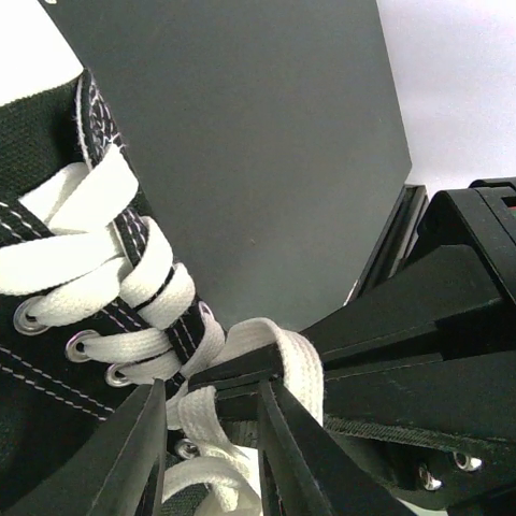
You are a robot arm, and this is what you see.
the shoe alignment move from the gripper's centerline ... 3.7 cm to the left, 2.7 cm up
